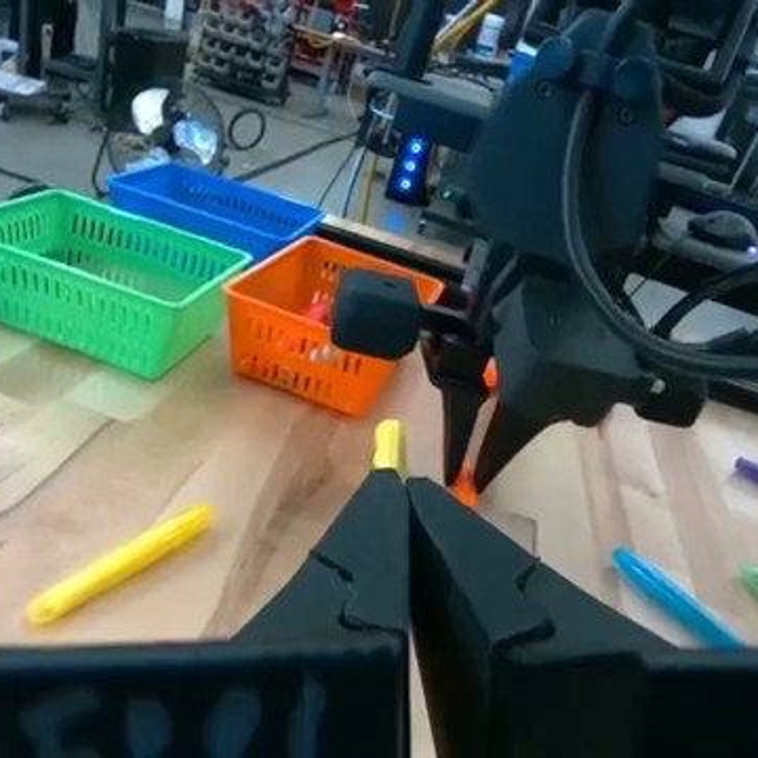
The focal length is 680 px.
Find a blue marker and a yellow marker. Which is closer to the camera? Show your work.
Blue marker: at (676, 603), depth: about 33.3 cm
Yellow marker: at (167, 535), depth: about 28.4 cm
Compare the depths: 28.4 < 33.3
Closer to the camera: yellow marker
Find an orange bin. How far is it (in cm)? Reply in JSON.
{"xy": [285, 354], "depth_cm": 40.5}
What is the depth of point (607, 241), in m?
0.23
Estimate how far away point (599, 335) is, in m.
0.27
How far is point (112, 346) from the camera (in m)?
0.39
